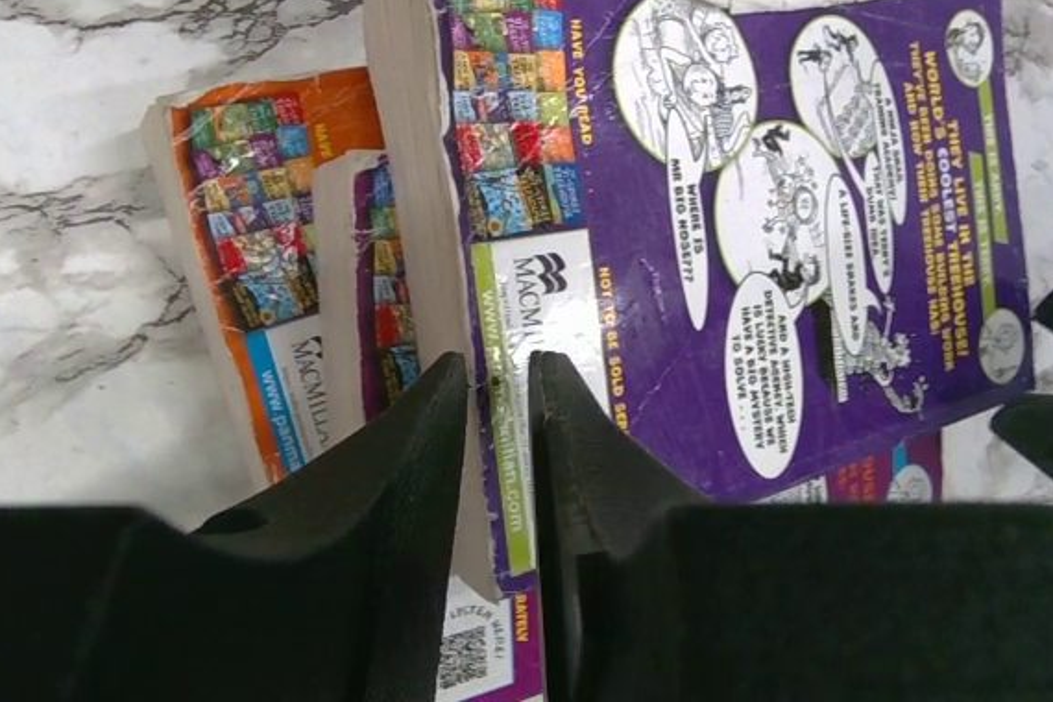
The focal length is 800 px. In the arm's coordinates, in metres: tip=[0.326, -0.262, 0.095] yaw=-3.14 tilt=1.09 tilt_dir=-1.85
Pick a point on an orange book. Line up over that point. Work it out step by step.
Orange book: at (242, 137)
Going straight down, the gripper lands at: (475, 368)
Offset right in the image ≈ -0.039 m
Offset up in the image ≈ 0.053 m
Image right, in the arm's axes = (cos(yaw), sin(yaw)) = (cos(-3.14), sin(-3.14)) = (-1.000, -0.002)
Image up, in the arm's axes = (-sin(yaw), cos(yaw)) = (0.002, -1.000)
Move = offset right * image right + offset up * image up = -0.039 * (-1.000, -0.002) + 0.053 * (0.002, -1.000) = (0.039, -0.053) m
New position = tip + move = (0.326, -0.262) + (0.039, -0.053) = (0.365, -0.315) m
Distance to move = sqrt(0.039^2 + (-0.053)^2) = 0.066 m
Lined up already (within 0.02 m)? 0.066 >= 0.02, so no
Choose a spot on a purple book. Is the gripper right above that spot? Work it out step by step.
Purple book: at (732, 152)
Going straight down, the gripper lands at: (475, 368)
Offset right in the image ≈ 0.065 m
Offset up in the image ≈ 0.052 m
Image right, in the arm's axes = (cos(yaw), sin(yaw)) = (cos(-3.14), sin(-3.14)) = (-1.000, -0.002)
Image up, in the arm's axes = (-sin(yaw), cos(yaw)) = (0.002, -1.000)
Move = offset right * image right + offset up * image up = 0.065 * (-1.000, -0.002) + 0.052 * (0.002, -1.000) = (-0.065, -0.052) m
New position = tip + move = (0.326, -0.262) + (-0.065, -0.052) = (0.261, -0.314) m
Distance to move = sqrt((-0.065)^2 + (-0.052)^2) = 0.083 m
Lined up (within 0.02 m)? 0.083 >= 0.02, so no
